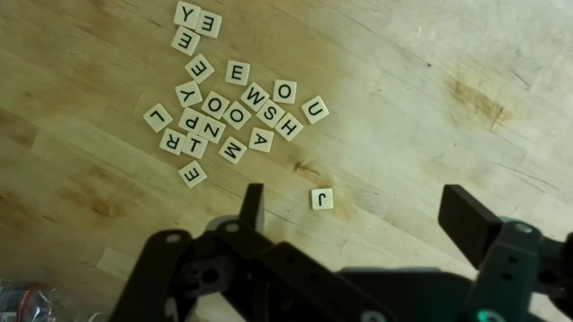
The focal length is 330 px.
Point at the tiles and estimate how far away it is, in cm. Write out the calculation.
Position in the image: (237, 115)
Opposite edges: (228, 107), (244, 123)
Apparent span = sqrt((244 - 228)^2 + (123 - 107)^2) = 23 px
True span: about 1.9 cm
Distance = focal length * true span / apparent span = 330 * 1.9 / 23 = 27.3 cm
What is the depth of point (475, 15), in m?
0.280
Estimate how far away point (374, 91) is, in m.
0.287
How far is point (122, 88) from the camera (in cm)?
28.4
